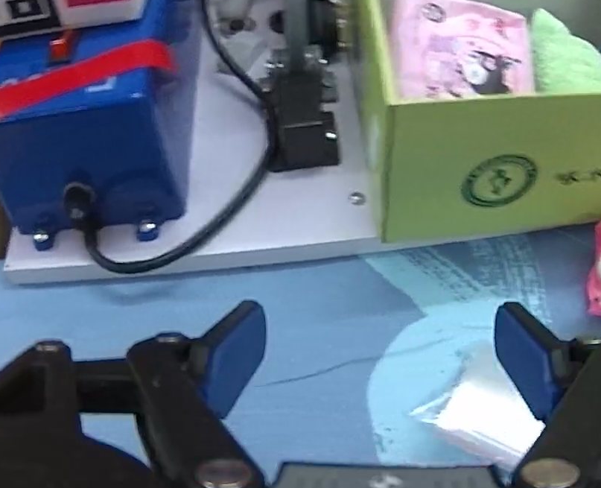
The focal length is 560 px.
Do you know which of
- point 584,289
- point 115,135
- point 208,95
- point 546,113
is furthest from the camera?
point 208,95

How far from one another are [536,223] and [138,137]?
0.19 meters

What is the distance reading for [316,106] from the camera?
27.8cm

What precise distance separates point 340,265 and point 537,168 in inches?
4.22

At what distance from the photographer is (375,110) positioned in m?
0.23

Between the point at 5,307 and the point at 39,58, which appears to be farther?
the point at 5,307

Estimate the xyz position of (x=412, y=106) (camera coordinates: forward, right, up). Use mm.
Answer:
(193, 40, 49)

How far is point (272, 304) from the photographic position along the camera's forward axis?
0.27 m

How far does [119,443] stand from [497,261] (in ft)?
0.67

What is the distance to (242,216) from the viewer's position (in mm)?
281

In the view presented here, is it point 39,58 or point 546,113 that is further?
point 39,58

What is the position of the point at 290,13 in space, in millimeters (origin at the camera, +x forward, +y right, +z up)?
(265, -8, 116)

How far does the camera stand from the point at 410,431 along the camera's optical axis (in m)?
0.23

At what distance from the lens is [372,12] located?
0.23 m

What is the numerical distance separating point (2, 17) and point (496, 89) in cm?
24.9

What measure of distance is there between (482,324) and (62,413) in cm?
21.5

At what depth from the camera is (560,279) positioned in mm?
262

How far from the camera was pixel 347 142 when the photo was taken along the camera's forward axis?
30.4 cm

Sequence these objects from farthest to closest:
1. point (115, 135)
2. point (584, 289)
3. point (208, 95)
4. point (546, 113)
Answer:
point (208, 95)
point (584, 289)
point (115, 135)
point (546, 113)

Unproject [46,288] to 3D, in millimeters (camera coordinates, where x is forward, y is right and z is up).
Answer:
(280, -139, -27)

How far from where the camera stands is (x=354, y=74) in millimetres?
321

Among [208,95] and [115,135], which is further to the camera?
[208,95]

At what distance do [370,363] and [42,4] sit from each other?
0.23 m
